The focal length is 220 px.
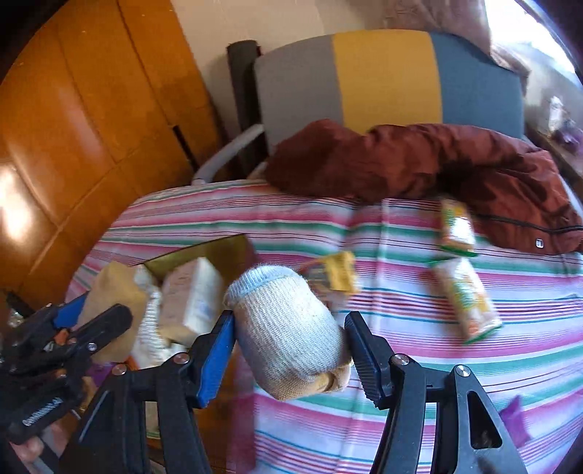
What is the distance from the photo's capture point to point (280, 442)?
0.500 ft

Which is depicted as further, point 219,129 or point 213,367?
point 219,129

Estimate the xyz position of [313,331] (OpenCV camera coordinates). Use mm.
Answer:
(11, 36, 100)

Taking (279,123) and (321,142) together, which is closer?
(321,142)

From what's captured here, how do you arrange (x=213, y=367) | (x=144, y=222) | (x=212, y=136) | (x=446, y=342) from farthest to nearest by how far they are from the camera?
(x=212, y=136), (x=144, y=222), (x=446, y=342), (x=213, y=367)

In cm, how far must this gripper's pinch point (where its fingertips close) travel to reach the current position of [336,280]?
9.5

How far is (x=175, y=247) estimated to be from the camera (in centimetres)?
40.0

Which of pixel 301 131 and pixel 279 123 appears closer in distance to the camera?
pixel 301 131

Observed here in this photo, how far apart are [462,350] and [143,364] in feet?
1.11

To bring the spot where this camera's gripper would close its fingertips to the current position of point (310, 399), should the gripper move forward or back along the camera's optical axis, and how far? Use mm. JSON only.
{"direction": "forward", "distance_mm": 46}

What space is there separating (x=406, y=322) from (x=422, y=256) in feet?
0.30

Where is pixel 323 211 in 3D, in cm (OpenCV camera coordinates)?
(5.0, -6.9, 34.0)

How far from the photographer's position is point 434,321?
192 millimetres

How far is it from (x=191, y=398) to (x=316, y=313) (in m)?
0.07

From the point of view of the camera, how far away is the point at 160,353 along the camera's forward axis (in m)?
0.20

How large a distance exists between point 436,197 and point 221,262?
1.140ft

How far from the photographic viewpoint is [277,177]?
0.40 metres

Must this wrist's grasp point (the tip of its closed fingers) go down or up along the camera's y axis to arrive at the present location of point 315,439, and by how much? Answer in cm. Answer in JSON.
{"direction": "down", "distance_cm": 12.6}

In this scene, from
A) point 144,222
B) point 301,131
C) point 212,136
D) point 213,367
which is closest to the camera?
point 213,367

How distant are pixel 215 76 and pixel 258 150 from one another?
0.64m

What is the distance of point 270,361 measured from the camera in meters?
0.09

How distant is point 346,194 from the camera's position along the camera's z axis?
317 mm

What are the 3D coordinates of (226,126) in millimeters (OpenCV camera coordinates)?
(-427, -850, 1256)

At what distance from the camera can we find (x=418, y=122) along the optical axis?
0.59m

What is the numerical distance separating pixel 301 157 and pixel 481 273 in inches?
12.22

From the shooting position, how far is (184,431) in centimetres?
4.2

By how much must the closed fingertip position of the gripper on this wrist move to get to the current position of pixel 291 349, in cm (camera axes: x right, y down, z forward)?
(-0.1, 0.6, -3.5)
